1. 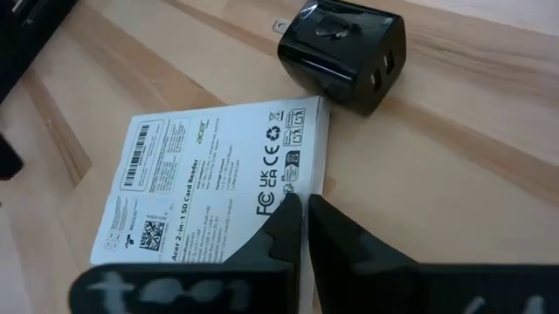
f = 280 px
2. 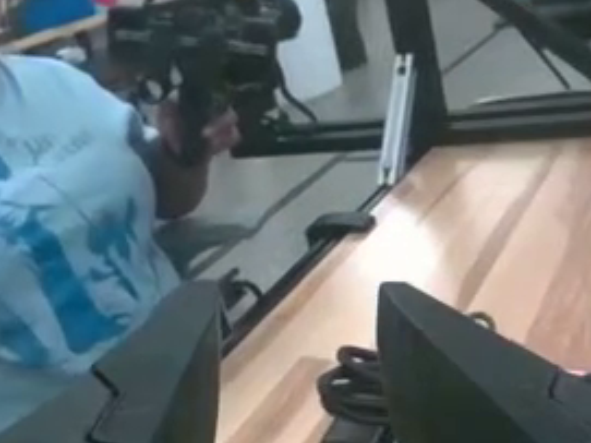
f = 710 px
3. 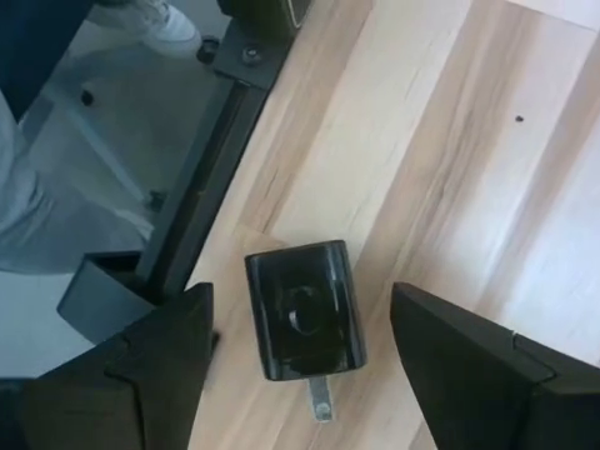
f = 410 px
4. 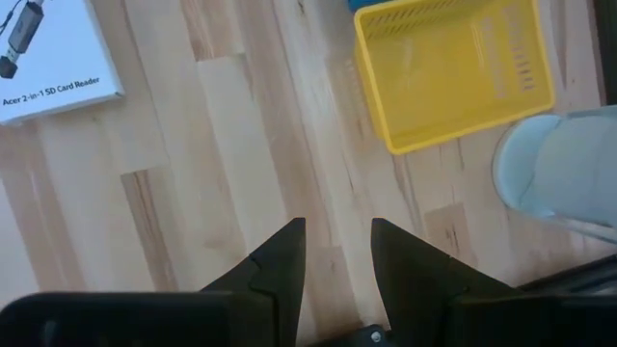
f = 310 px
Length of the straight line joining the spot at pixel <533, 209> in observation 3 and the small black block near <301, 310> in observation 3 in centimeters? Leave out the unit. 9.1
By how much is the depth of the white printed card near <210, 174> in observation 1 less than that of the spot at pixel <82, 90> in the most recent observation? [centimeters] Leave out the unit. 10.2
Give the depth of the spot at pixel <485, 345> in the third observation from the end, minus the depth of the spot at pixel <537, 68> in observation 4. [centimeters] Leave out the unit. -17.8
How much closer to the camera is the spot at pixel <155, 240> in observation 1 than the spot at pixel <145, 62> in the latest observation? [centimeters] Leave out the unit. 13.5
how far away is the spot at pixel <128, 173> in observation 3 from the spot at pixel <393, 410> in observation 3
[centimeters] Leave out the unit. 88.4
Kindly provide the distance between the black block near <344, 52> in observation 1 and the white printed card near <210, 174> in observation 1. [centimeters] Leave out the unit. 7.8
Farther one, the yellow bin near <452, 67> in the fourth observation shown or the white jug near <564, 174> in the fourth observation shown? yellow bin
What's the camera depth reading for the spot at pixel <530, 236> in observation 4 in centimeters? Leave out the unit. 33.3
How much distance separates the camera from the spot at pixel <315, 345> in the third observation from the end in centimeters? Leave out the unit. 48.5
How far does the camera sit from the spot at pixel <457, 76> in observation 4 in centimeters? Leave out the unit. 30.7
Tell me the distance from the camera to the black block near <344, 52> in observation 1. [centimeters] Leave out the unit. 9.6
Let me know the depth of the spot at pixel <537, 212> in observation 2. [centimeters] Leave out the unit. 60.0
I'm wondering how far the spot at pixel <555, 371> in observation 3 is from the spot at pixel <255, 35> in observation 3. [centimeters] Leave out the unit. 13.7
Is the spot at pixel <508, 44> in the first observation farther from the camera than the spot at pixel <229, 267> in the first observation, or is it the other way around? spot at pixel <508, 44> in the first observation
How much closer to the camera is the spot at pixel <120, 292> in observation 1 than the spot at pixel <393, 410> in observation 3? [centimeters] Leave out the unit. 11.1
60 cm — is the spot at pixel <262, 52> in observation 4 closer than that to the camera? Yes
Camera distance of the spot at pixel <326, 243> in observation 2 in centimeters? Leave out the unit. 64.3
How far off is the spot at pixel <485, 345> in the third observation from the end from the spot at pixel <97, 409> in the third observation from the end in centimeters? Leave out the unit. 4.5
